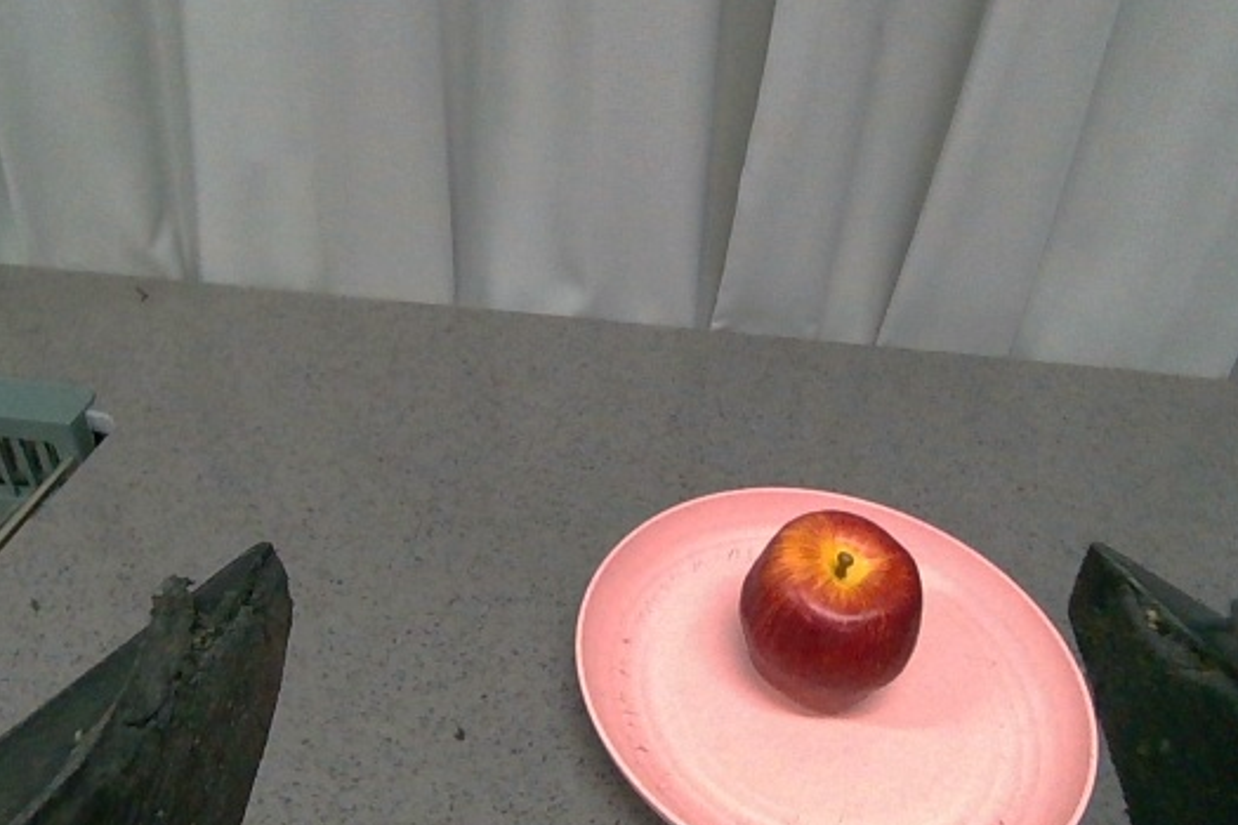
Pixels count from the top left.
- the apple distance from lens: 392 mm
- true width of the apple: 75 mm
- the apple at <828, 602> / the plate at <927, 795> distance: 93 mm
